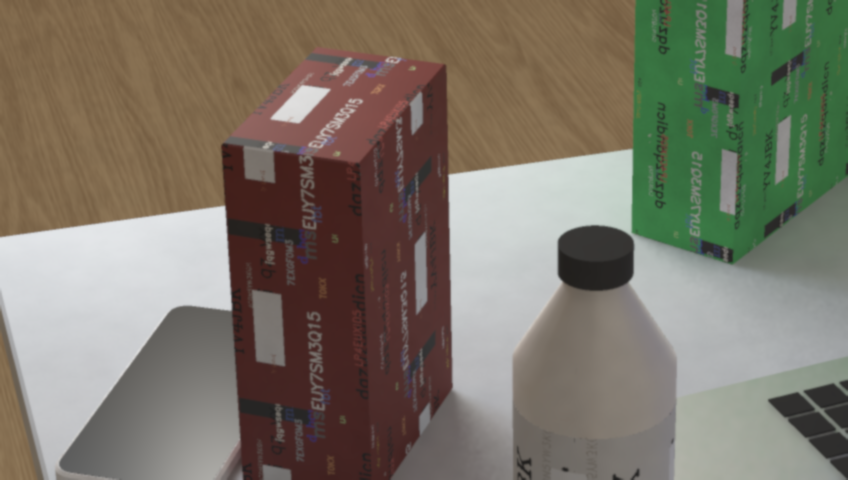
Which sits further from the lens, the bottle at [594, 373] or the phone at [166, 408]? the phone
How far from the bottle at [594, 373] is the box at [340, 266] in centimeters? 14.7 centimeters
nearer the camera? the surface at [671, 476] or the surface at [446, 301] the surface at [671, 476]
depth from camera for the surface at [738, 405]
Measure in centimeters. 121.6 centimeters
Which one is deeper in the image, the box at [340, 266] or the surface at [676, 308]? the surface at [676, 308]
